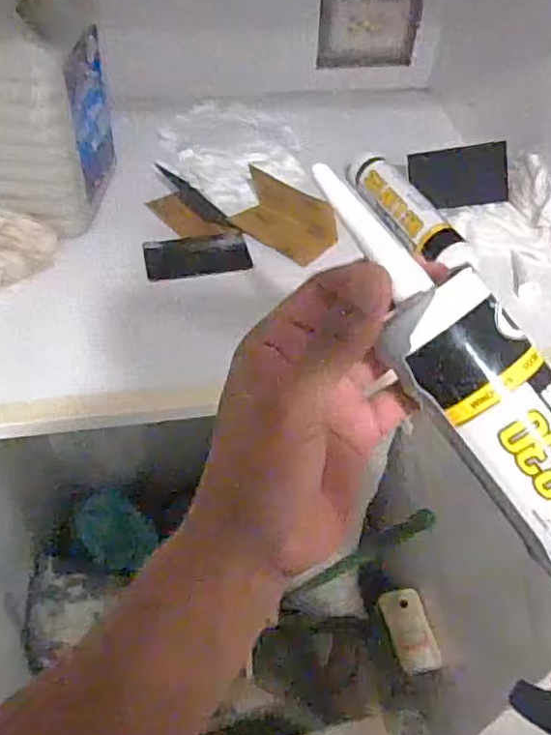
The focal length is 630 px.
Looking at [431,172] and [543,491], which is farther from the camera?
[431,172]

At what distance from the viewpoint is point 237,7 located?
0.93m

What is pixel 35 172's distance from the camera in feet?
2.17

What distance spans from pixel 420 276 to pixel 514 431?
75 mm

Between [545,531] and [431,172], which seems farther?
[431,172]

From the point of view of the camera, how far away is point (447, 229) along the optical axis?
2.267 ft

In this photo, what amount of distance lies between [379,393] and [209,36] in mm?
811

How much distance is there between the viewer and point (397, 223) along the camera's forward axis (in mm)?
730

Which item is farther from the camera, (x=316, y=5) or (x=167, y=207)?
(x=316, y=5)

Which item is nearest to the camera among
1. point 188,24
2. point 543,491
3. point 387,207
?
point 543,491

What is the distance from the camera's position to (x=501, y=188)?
76.5 centimetres

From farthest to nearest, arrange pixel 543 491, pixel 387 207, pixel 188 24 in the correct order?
1. pixel 188 24
2. pixel 387 207
3. pixel 543 491

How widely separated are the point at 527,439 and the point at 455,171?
0.60 m

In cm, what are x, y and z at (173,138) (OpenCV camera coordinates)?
(-13.6, -30.6, 85.2)

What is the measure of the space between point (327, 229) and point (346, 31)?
43.1cm

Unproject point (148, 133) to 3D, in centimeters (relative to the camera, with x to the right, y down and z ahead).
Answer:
(-17.2, -31.6, 86.1)

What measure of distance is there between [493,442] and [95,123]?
63.3 cm

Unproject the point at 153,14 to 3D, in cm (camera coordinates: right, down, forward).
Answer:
(-17.1, -49.5, 89.2)

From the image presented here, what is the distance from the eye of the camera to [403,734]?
4.445 ft

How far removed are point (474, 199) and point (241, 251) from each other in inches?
11.66

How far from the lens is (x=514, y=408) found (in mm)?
245

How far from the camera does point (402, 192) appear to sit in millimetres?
738

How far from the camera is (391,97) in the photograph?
101.4 cm
